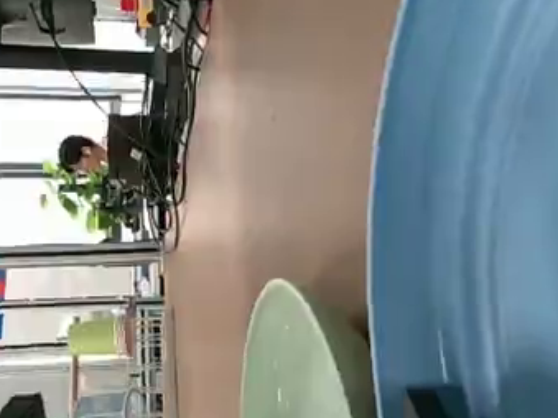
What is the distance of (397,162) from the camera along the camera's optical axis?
0.518ft

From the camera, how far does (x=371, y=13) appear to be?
22.7 centimetres

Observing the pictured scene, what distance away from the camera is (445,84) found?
14.9 cm

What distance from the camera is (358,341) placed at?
202mm

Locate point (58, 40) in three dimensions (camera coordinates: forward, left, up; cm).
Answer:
(109.9, 38.8, 29.8)

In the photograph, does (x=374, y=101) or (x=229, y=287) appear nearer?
(x=374, y=101)

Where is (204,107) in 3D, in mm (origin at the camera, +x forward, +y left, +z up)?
(697, 82, 112)

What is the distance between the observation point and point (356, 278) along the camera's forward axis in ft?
0.815

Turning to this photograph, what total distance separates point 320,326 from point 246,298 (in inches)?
11.16

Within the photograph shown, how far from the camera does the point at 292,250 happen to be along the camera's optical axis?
0.340 metres

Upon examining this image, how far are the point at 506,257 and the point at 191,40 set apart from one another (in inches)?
27.23

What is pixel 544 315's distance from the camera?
0.448ft

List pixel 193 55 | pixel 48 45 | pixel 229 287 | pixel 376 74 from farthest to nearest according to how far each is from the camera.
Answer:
pixel 48 45, pixel 193 55, pixel 229 287, pixel 376 74

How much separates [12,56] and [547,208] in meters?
1.034

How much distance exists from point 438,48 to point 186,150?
2.556ft

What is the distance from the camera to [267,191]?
396 millimetres

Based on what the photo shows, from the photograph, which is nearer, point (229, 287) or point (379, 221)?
point (379, 221)

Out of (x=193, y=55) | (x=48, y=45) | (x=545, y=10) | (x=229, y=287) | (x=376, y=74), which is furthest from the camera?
(x=48, y=45)

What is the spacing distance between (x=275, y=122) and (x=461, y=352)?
237 mm

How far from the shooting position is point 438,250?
0.160 metres

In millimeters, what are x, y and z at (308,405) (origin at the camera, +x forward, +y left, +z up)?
(282, -13, -85)

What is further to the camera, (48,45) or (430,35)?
(48,45)

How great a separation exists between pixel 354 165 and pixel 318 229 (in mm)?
56
